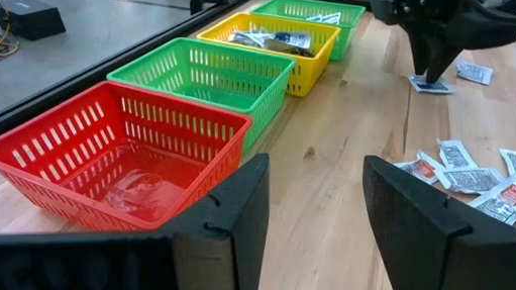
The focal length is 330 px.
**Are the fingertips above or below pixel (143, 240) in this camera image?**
above

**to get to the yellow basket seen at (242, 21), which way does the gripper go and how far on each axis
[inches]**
left: 3.4 inches, then up: 0.5 inches, then forward: 17.1 inches

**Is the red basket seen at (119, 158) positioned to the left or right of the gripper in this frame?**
left

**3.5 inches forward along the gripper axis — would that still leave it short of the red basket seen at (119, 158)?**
yes

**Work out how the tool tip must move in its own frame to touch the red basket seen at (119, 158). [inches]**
left: 6.8 inches, then down: 3.6 inches, then forward: 7.0 inches

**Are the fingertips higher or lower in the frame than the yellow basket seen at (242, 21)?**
lower

